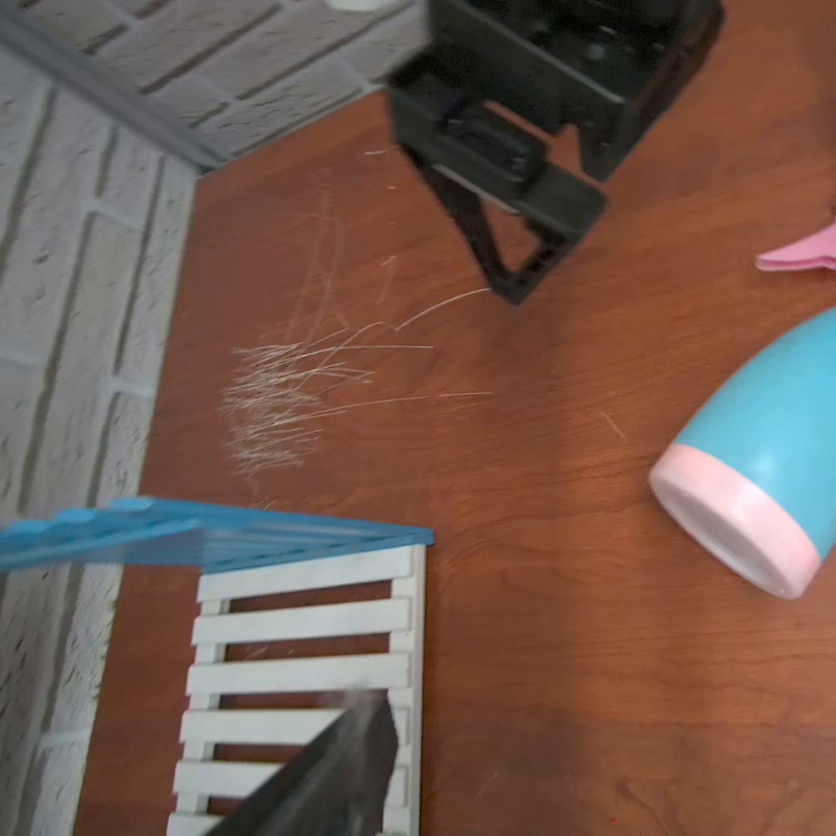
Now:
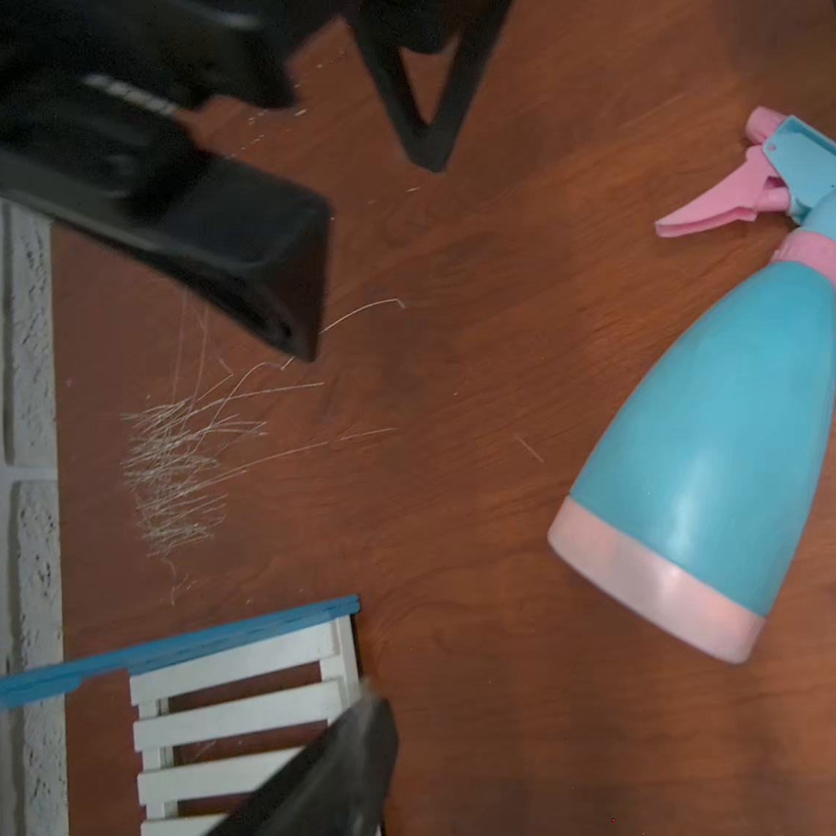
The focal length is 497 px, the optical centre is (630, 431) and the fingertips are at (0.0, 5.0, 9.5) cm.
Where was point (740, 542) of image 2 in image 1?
[814, 491]
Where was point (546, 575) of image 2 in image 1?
[613, 532]
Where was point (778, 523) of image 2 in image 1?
out of view
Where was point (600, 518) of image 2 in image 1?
[707, 453]
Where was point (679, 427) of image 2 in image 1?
[770, 403]
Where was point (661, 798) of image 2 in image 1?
[690, 738]
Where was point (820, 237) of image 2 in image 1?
out of view
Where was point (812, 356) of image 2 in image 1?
out of view
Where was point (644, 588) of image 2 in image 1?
[739, 509]
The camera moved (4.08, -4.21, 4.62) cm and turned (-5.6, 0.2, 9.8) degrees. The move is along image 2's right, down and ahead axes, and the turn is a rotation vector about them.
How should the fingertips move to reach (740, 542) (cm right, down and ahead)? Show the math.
Same point in image 1: (814, 491)
Lens distortion: small
With the camera's turn undone = (814, 491) rotated by (5.6, -0.2, -9.8) degrees = (815, 411)
Shift in y = 411 - 542 = -131 px
Pixels from centre = 411 - 431 = -20 px
Depth = (focal length * move down - pixels from centre * move ahead) / shift = (497 * (-4.21) - (-20) * 4.62) / (-131) = (-2092.37 - (-92.4)) / (-131) = -1999.97 / (-131) = 15.3 cm
Right of the camera ~ 3.4 cm
Down from the camera ~ 3.2 cm
Offset = (right, down, depth) - fingertips = (3.4, 3.2, 15.3) - (0.0, 5.0, 9.5) = (3.4, -1.8, 5.8) cm
Would closing now pinch that exact spot? no
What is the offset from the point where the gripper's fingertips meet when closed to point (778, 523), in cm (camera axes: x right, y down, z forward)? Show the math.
Same point in image 1: out of view, so can't triangulate
Depth ~ 16.0 cm
Right of the camera ~ 4.8 cm
Down from the camera ~ 2.8 cm
Offset = (right, down, depth) - fingertips = (4.8, 2.8, 16.0) - (0.0, 5.0, 9.5) = (4.8, -2.2, 6.5) cm
Would closing now pinch that exact spot? no
